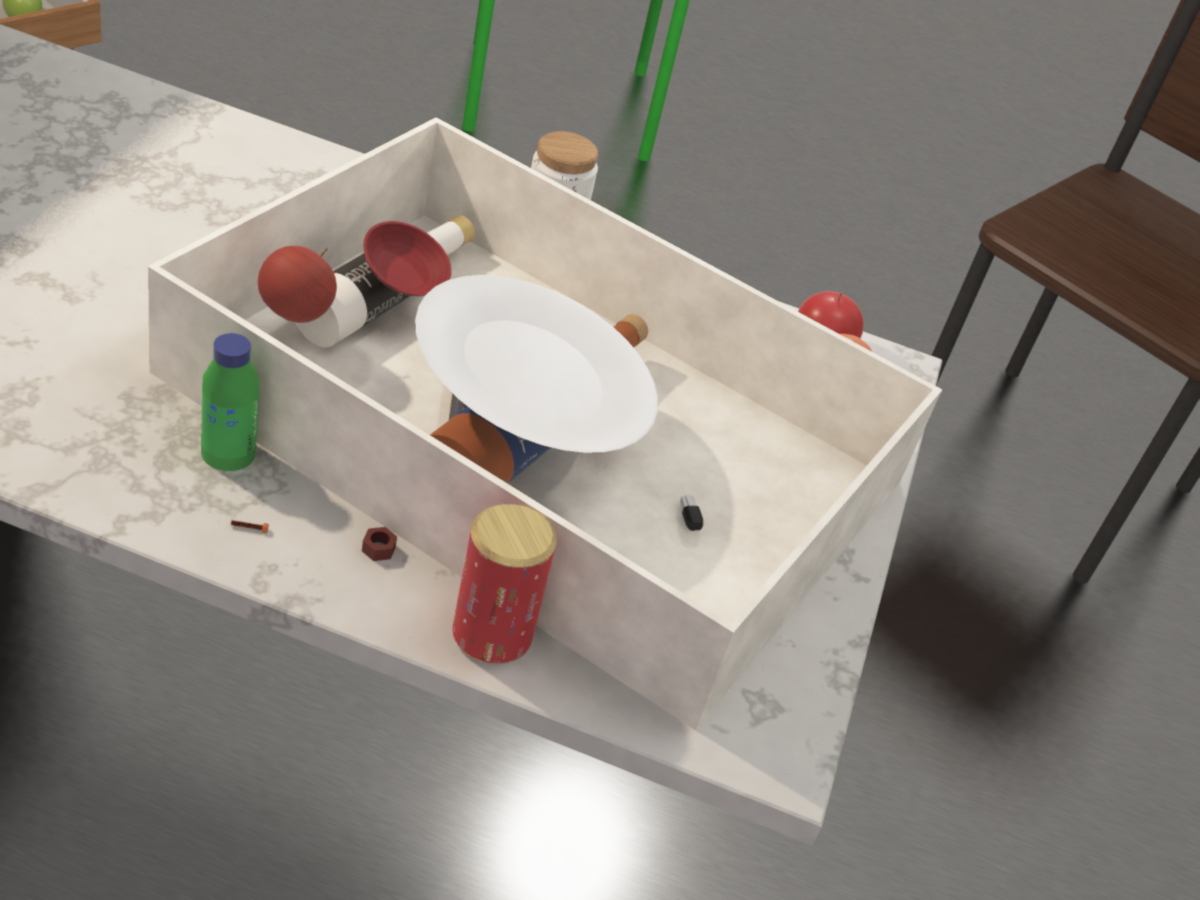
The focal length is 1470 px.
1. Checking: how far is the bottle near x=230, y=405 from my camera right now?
1.23 metres
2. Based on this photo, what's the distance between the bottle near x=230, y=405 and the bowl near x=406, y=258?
0.29 metres
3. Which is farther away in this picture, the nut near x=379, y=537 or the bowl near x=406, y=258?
The bowl
